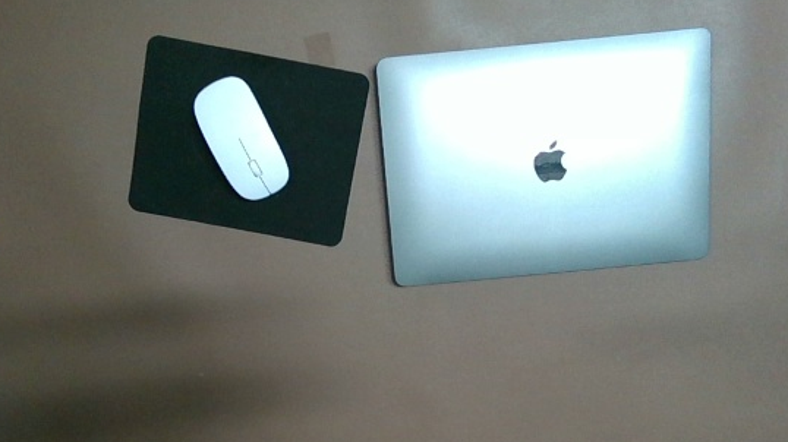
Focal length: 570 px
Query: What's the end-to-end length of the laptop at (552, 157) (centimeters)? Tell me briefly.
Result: Measured along its longest side, the laptop at (552, 157) is about 30.1 cm.
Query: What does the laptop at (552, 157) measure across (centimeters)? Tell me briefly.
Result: The real width of the laptop at (552, 157) is roughly 21.0 cm.
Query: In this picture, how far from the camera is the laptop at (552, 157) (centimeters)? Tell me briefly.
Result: The camera sees the laptop at (552, 157) at a depth of 52.6 cm.
